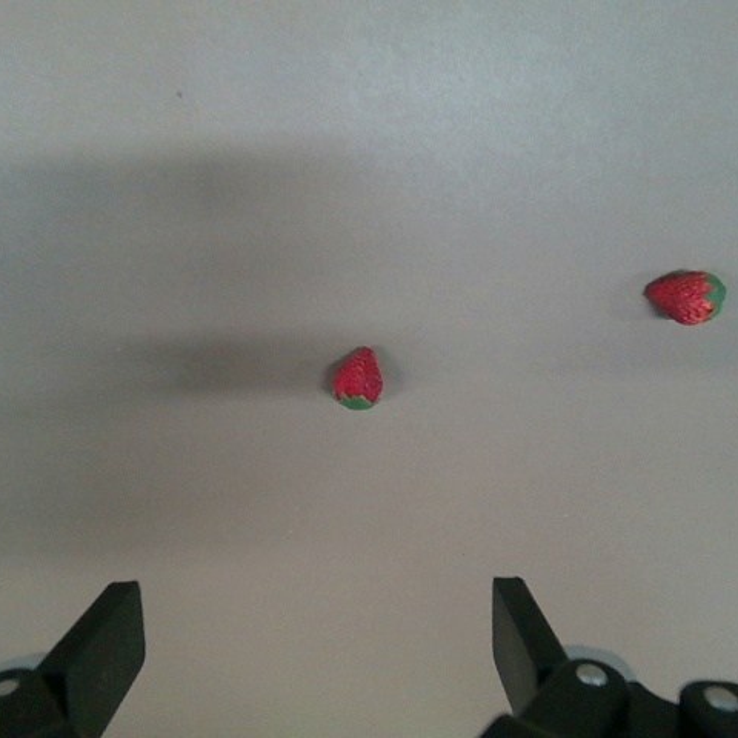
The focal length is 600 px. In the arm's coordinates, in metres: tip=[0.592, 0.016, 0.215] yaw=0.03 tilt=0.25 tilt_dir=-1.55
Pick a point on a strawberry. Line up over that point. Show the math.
Strawberry: pixel (359, 377)
Going straight down, the gripper lands at: (335, 343)
Gap right in the image ≈ 0.014 m
Gap up in the image ≈ -0.015 m
Image right, in the arm's axes = (cos(yaw), sin(yaw)) = (cos(0.03), sin(0.03)) = (1.000, 0.030)
Image up, in the arm's axes = (-sin(yaw), cos(yaw)) = (-0.030, 1.000)
Move = gap right · image right + gap up · image up = 0.014 · (1.000, 0.030) + (-0.015) · (-0.030, 1.000) = (0.014, -0.015) m
Goal = tip + move = (0.592, 0.016) + (0.014, -0.015) = (0.606, 0.001) m
Distance to move = √(0.014² + (-0.015)²) = 0.021 m
Lined up already (within 0.02 m)? 0.021 ≥ 0.02, so no
